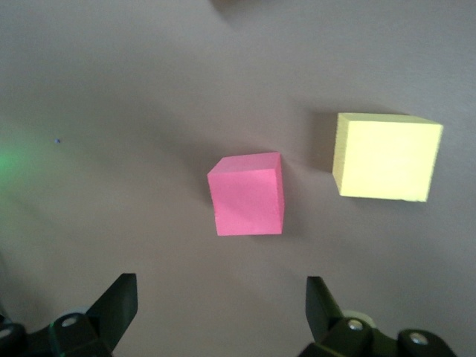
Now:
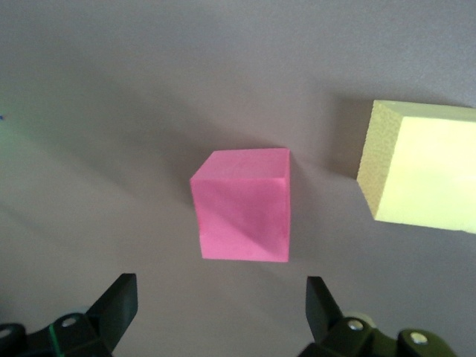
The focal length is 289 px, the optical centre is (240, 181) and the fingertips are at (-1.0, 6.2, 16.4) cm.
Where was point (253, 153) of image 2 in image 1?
[252, 156]
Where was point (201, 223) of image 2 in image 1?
[216, 207]
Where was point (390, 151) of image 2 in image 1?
[344, 145]
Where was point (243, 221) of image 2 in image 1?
[247, 203]
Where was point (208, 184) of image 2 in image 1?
[220, 178]
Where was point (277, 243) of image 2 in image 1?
[273, 220]
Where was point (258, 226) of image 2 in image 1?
[258, 207]
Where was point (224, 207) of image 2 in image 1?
[233, 193]
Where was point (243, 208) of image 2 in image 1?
[246, 194]
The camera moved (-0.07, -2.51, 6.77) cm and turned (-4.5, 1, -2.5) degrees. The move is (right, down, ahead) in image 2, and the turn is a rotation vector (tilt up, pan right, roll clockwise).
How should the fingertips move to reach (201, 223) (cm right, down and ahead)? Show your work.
Same point in image 1: (216, 207)
Lens distortion: small
Without the rotation = (216, 207) rotated by (4.5, -1, 2.5) degrees = (210, 183)
Disparity in y = 183 - 223 = -40 px
Pixels from centre = 183 - 181 = 2 px
Depth = (focal length × move down - pixels from centre × move ahead) / disparity = (289 × (-2.51) - 2 × 6.77) / (-40) = (-725.39 - 13.54) / (-40) = -738.93 / (-40) = 18.5 cm
Right of the camera = (x - centre x) × depth / focal length = (201 - 240) × 18.5 / 289 = -2.5 cm
Down from the camera = (y - centre y) × depth / focal length = (223 - 181) × 18.5 / 289 = 2.7 cm
Offset = (right, down, depth) - fingertips = (-2.5, 2.7, 18.5) - (-1.0, 6.2, 16.4) = (-1.5, -3.5, 2.1) cm
If I closed now, would that point be between the fingertips? no
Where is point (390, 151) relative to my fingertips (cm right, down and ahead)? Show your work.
Same point in image 1: (344, 145)
Lens distortion: small
Without the rotation = (344, 145) rotated by (4.5, -1, 2.5) degrees = (342, 126)
Disparity in x = 342 - 390 = -48 px
Pixels from centre = 342 - 240 = 102 px
Depth = (focal length × move right - pixels from centre × move ahead) / disparity = (289 × (-0.07) - 102 × 6.77) / (-48) = (-20.23 - 690.54) / (-48) = -710.77 / (-48) = 14.8 cm
Right of the camera = (x - centre x) × depth / focal length = (390 - 240) × 14.8 / 289 = 7.7 cm
Down from the camera = (y - centre y) × depth / focal length = (151 - 181) × 14.8 / 289 = -1.5 cm
Offset = (right, down, depth) - fingertips = (7.7, -1.5, 14.8) - (-1.0, 6.2, 16.4) = (8.7, -7.7, -1.6) cm
If I closed now, would that point be between the fingertips? no
